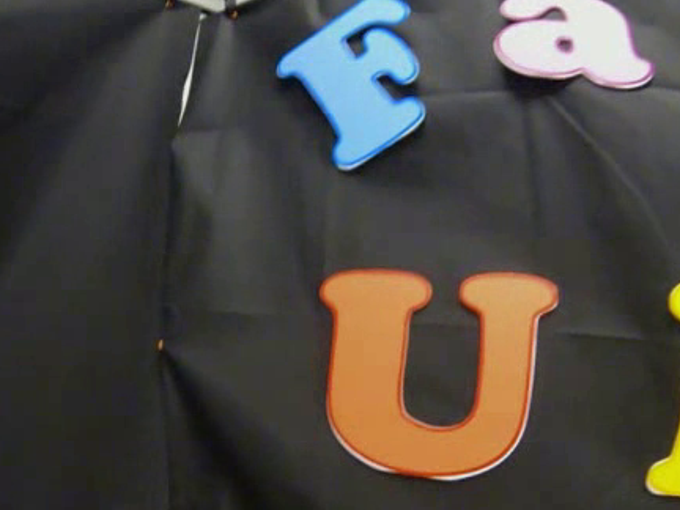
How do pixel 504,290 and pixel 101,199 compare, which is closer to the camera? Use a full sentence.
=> Checking pixel 504,290 against pixel 101,199, the one with less depth is pixel 504,290.
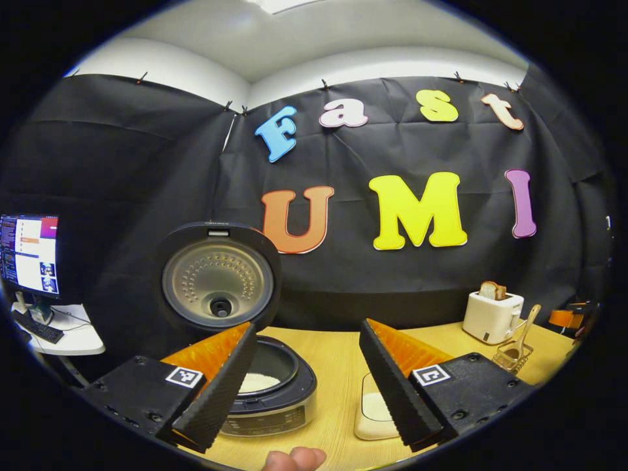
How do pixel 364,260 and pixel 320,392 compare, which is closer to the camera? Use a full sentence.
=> Checking pixel 364,260 against pixel 320,392, the one with less depth is pixel 320,392.
